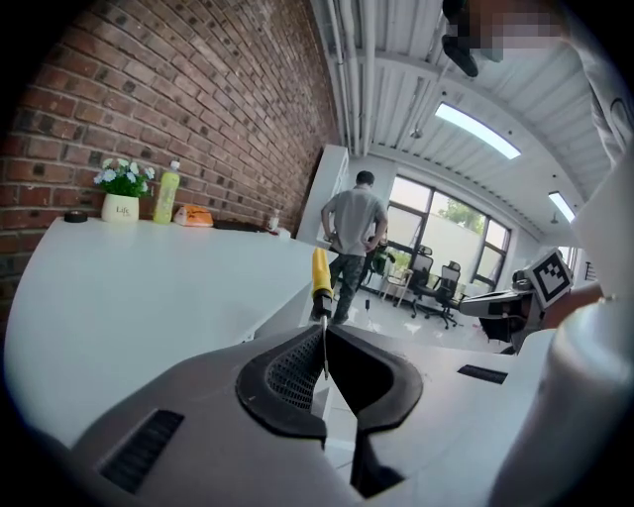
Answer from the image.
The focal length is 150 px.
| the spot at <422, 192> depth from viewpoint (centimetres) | 275.2 |
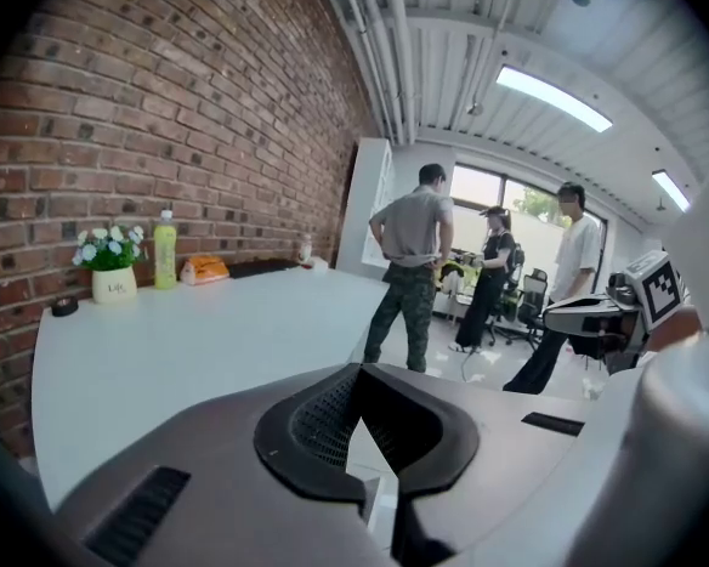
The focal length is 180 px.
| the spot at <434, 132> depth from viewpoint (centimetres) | 213.1 |
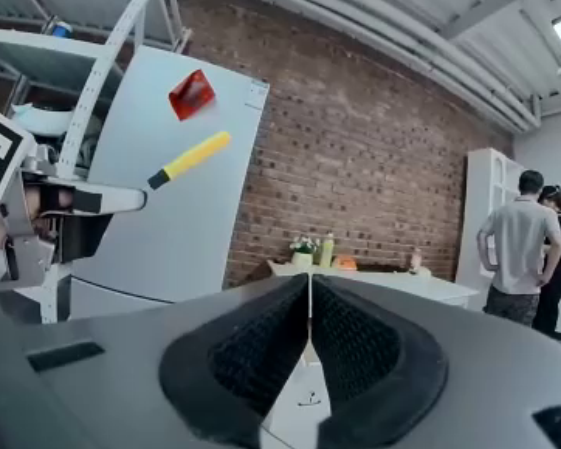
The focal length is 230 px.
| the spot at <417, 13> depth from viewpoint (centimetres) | 123.9 |
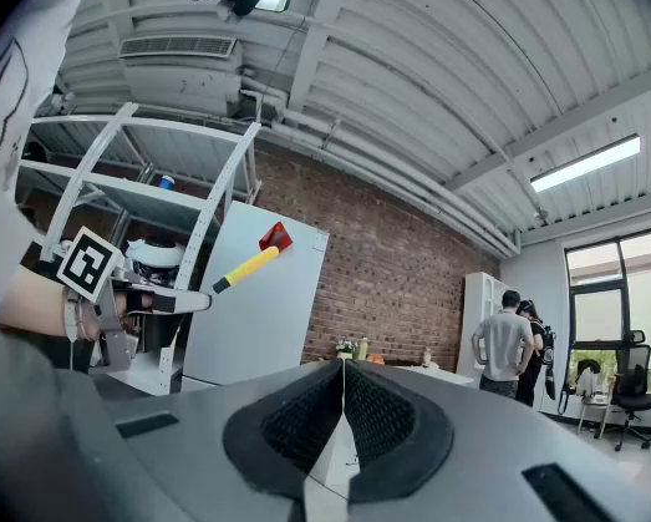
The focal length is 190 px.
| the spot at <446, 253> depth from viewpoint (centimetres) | 211.7 |
